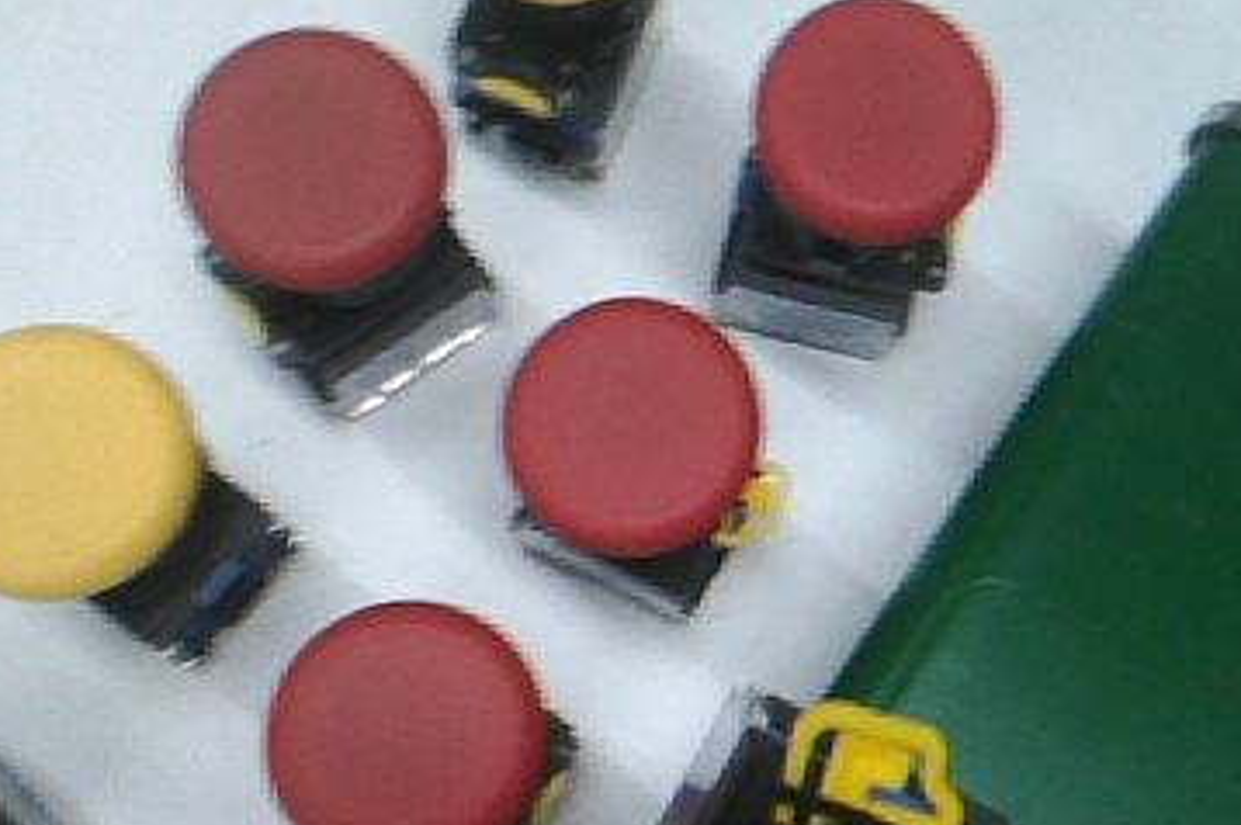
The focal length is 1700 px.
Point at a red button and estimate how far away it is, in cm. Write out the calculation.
Pixel: (317, 161)
Edges: (199, 217), (432, 100)
Size in the image = sqrt((432 - 199)^2 + (217 - 100)^2) = 261 px
Real size ≈ 3.7 cm
Depth = focal length * real size / size in the image = 1700 * 3.7 / 261 = 24.1 cm
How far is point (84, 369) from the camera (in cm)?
23.7
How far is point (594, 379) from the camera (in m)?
0.246
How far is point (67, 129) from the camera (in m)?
0.315
